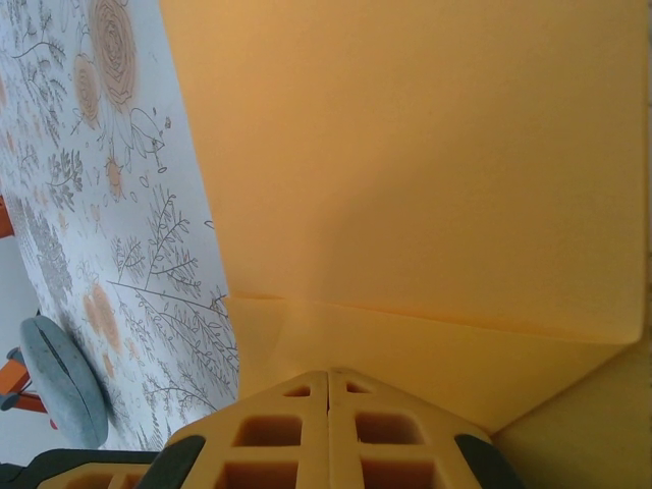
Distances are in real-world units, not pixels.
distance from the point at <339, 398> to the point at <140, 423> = 23.6 cm.
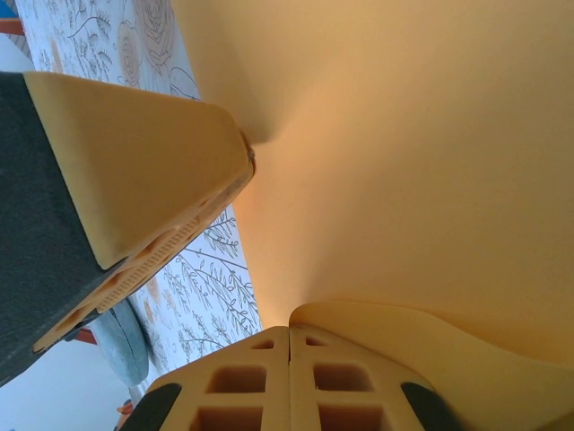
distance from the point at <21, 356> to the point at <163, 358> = 24.8 cm.
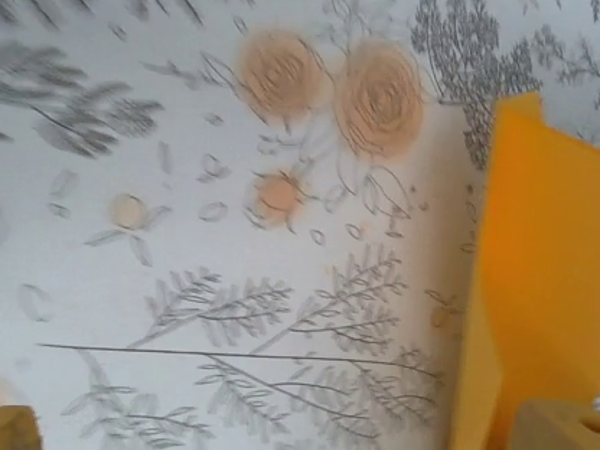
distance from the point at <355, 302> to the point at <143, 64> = 10.8 cm.
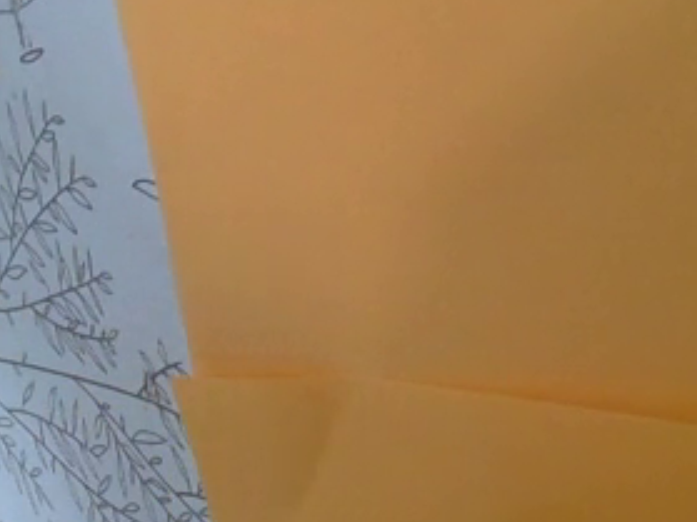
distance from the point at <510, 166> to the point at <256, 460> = 5.5 cm.
